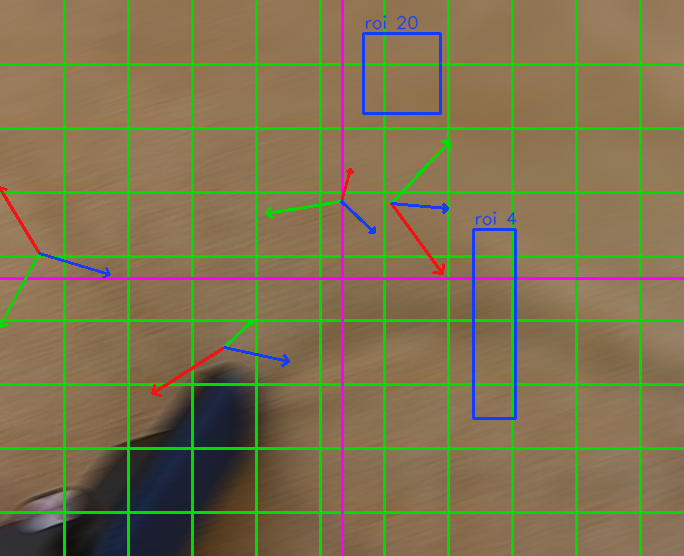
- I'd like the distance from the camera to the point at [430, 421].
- 3.5 inches
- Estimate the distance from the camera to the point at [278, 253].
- 4.2 inches
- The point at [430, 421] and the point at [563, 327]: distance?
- 1.0 inches
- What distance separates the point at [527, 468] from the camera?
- 3.3 inches
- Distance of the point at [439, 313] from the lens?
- 3.8 inches
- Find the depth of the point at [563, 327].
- 3.6 inches
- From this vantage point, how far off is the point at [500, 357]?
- 3.6 inches
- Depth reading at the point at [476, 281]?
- 3.9 inches
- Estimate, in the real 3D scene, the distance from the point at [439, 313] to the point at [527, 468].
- 1.1 inches
